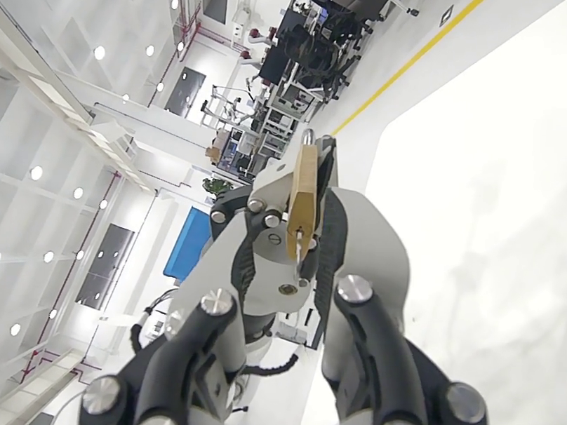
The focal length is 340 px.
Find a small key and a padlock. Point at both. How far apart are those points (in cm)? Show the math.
Small key: at (299, 256), depth: about 15.6 cm
Padlock: at (304, 196), depth: about 13.6 cm
Offset across the image: about 2.7 cm
Depth offset = 15.6 - 13.6 = 2.0 cm
Total distance = sqrt(offset across the image^2 + depth offset^2) = sqrt(2.7^2 + 2.0^2) = 3.4 cm
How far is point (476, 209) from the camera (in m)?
0.343
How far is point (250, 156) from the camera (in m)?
5.248
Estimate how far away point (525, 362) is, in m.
0.239
